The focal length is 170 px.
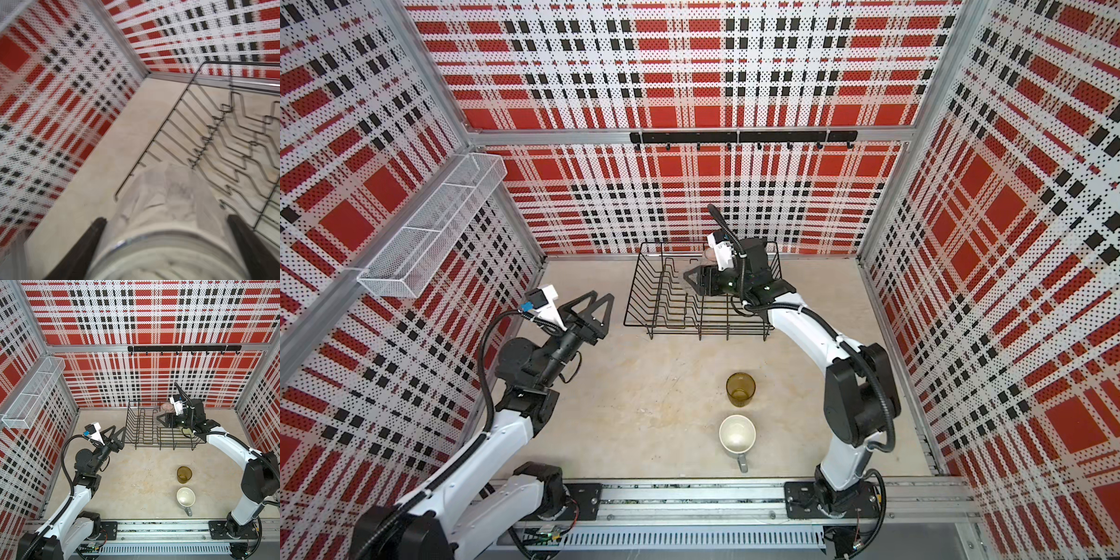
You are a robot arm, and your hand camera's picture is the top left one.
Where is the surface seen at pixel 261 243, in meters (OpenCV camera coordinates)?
(0.052, 0.042, 0.066)

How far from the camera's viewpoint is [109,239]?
7.8cm

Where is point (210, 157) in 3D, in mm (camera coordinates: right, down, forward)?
(160, 38, 365)

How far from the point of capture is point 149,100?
61.5cm

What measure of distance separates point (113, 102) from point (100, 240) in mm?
695

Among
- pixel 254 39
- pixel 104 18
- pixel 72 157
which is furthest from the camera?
pixel 72 157

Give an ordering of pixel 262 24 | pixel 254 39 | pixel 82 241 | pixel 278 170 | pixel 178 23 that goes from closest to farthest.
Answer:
pixel 82 241 → pixel 278 170 → pixel 262 24 → pixel 254 39 → pixel 178 23

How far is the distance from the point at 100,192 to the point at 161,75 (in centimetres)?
45.4

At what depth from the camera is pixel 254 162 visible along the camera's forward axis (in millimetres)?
300

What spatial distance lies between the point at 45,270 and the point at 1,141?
37.1cm

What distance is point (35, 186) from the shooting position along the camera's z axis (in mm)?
678

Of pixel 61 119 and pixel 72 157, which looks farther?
pixel 72 157

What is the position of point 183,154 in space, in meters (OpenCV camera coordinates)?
(0.112, 0.035, 0.414)

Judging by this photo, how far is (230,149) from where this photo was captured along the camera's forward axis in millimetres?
340

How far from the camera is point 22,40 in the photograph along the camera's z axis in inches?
20.99

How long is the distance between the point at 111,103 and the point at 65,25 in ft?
0.936

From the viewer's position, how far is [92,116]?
71.7 centimetres

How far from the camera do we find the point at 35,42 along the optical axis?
55.0 cm

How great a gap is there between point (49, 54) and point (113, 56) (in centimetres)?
21.8

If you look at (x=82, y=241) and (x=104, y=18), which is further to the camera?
(x=104, y=18)

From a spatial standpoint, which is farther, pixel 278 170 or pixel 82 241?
pixel 278 170

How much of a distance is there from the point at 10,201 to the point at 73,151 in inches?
9.36

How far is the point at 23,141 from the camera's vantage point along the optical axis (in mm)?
615
